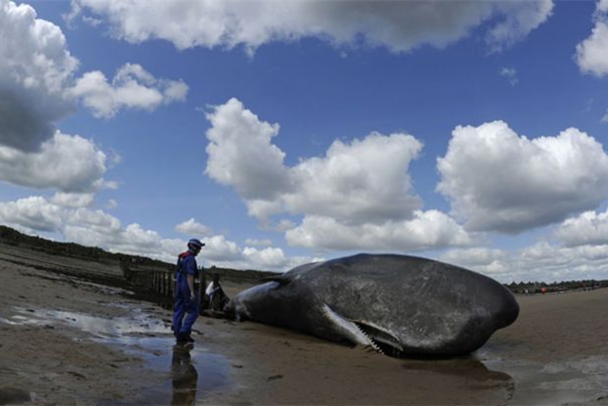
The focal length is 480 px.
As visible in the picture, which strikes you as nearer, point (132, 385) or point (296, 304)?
point (132, 385)

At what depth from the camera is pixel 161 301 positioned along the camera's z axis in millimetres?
19484

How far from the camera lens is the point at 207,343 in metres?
9.30

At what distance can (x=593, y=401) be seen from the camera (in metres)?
4.92

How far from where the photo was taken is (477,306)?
959 centimetres

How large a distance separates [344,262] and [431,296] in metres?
2.50

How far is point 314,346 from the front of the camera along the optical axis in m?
10.1

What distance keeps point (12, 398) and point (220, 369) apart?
3.11m

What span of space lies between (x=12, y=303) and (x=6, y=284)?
3.39 m

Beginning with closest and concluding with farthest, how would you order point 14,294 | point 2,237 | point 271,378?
point 271,378 < point 14,294 < point 2,237

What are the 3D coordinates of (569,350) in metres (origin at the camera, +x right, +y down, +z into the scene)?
(4.67, 2.60, 8.49)

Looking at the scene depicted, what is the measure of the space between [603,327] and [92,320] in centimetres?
1057

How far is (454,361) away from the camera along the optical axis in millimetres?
8984

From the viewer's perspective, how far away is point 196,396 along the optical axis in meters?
5.51

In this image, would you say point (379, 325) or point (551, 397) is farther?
point (379, 325)

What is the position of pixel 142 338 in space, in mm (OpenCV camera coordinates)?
(-2951, 2484, 8820)

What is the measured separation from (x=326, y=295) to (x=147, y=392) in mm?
6252

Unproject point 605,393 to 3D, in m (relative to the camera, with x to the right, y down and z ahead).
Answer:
(3.34, 2.11, 5.33)

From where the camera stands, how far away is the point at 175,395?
5445 mm

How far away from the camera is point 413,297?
10.1m

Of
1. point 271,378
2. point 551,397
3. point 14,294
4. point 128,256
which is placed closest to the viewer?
point 551,397

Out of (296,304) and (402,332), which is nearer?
(402,332)

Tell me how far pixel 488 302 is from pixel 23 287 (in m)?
11.8
